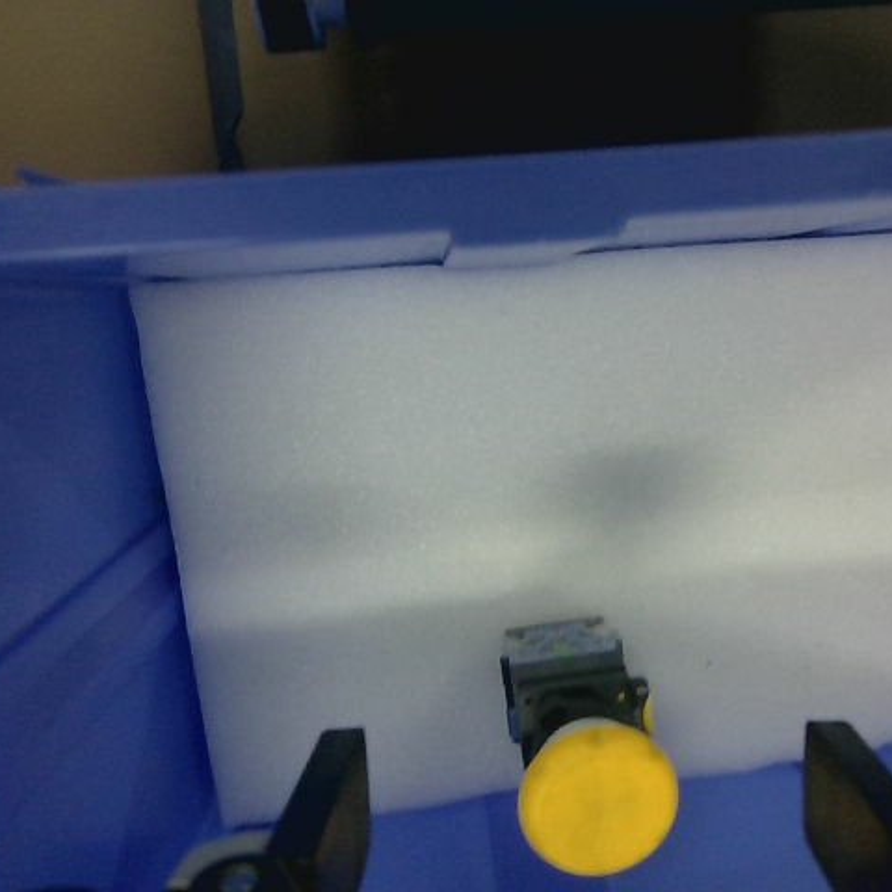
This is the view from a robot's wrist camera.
Seen from the hand camera, aiming at the yellow button seen at (599, 794) calls for a shift down.
Only counting the approach direction, the yellow button seen at (599, 794) is forward of the fingertip plane by 42 mm.
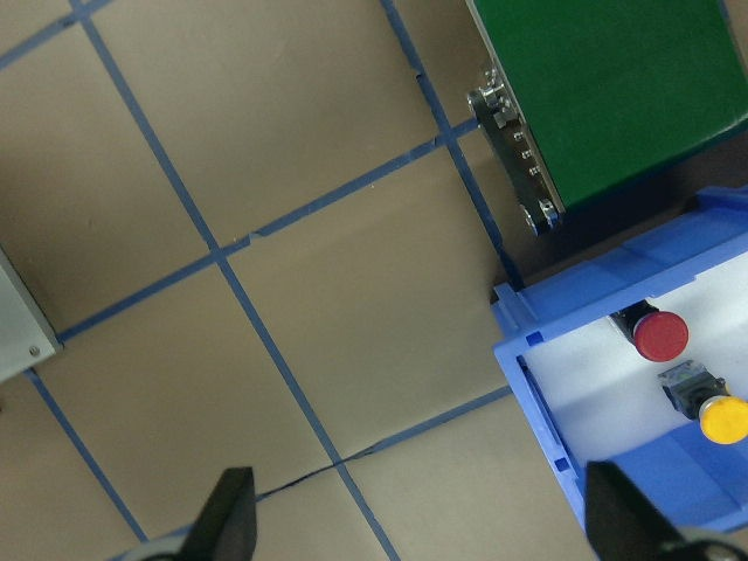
Only counting the approach direction, the red-capped button seen at (660, 332) is forward of the fingertip plane by 235 mm.
